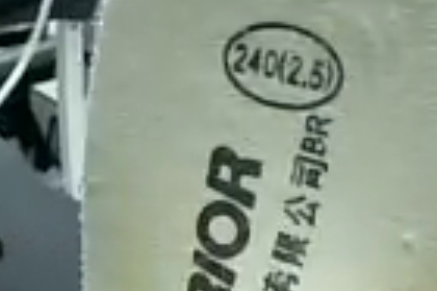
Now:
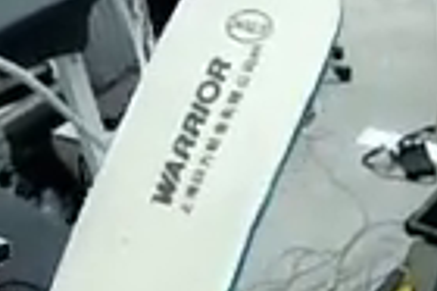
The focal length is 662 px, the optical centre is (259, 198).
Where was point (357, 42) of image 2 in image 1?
hidden
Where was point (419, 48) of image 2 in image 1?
hidden
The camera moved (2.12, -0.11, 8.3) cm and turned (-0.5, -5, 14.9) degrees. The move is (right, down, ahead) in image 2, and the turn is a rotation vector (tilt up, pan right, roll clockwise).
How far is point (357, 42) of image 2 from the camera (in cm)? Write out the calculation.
Match in image 1: hidden, so can't triangulate
Depth by eye ≈ 292.7 cm
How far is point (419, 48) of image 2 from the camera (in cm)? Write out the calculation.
Match in image 1: hidden, so can't triangulate
Depth by eye ≈ 274.1 cm
